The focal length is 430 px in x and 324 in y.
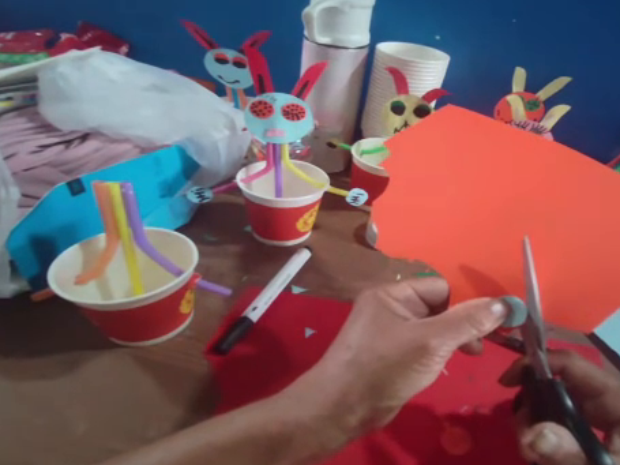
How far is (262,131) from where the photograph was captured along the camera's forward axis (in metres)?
0.357

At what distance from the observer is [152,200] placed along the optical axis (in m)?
0.382

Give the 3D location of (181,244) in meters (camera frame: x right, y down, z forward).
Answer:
(-0.080, 0.008, 0.311)

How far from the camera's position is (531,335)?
20.8 cm

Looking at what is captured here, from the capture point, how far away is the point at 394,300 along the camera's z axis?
222 millimetres

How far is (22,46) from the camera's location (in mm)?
588

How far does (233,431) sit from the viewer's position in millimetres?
205

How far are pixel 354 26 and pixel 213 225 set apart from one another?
280 mm

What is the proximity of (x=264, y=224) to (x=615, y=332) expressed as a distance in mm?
333

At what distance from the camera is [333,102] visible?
43.7cm

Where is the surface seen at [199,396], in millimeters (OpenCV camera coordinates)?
(-64, 133, 314)

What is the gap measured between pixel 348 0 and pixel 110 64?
205mm

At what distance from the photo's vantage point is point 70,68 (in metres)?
0.332

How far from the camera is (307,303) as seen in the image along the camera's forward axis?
373 mm

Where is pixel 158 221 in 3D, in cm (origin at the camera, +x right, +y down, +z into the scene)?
(-12.0, -1.5, 39.4)
